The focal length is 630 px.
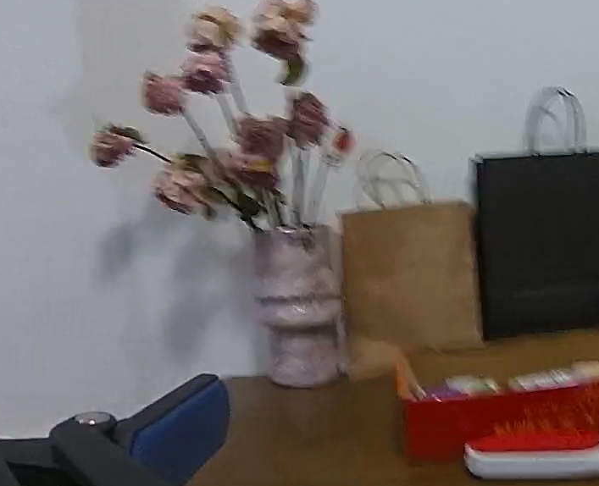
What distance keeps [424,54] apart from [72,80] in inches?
25.93

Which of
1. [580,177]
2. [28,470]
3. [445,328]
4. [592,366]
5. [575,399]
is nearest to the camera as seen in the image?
[28,470]

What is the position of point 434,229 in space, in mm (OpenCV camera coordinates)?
(205, -21, 951)

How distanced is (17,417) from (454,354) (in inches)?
35.97

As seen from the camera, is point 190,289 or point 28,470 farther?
point 190,289

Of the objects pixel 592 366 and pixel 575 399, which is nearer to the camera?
pixel 575 399

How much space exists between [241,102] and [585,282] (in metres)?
0.632

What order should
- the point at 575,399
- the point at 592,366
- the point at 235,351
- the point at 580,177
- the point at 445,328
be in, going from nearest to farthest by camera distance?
1. the point at 575,399
2. the point at 592,366
3. the point at 580,177
4. the point at 445,328
5. the point at 235,351

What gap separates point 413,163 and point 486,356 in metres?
0.357

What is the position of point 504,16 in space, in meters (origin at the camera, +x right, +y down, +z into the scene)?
(0.332, -0.382, 0.972)

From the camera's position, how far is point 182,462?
12.3 centimetres

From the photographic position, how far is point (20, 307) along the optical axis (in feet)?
3.855

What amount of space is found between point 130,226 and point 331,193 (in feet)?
1.217

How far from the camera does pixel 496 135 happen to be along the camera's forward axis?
3.230ft

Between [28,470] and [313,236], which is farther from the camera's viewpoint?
[313,236]

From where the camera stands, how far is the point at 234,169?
0.864 m

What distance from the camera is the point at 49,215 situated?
115.1 cm

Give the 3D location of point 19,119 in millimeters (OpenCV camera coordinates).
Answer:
(-566, -234, 1159)

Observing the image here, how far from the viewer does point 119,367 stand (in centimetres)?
113.6

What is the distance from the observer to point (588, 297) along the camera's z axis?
0.856 m

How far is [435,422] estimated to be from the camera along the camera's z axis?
1.936ft

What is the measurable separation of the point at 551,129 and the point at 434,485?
65.8 centimetres

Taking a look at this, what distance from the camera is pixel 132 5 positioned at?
1.102 meters
